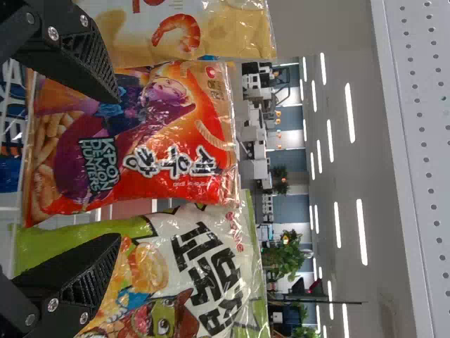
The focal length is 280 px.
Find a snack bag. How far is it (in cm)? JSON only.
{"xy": [163, 144], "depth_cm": 25.7}
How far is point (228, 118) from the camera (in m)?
0.29
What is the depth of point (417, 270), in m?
0.27
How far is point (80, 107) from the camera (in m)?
0.25
